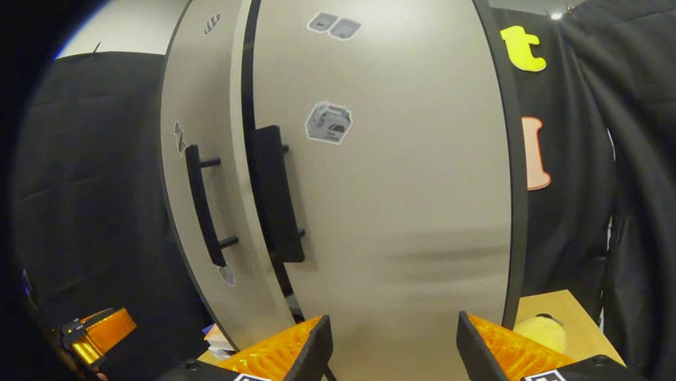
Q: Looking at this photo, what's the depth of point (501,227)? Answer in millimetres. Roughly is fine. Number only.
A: 208
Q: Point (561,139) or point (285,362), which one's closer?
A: point (285,362)
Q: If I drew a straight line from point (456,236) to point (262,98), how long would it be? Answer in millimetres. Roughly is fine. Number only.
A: 260
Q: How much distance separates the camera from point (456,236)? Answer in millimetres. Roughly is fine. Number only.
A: 224
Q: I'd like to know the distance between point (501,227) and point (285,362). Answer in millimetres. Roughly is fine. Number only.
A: 224
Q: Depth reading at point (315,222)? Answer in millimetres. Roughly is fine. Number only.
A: 263
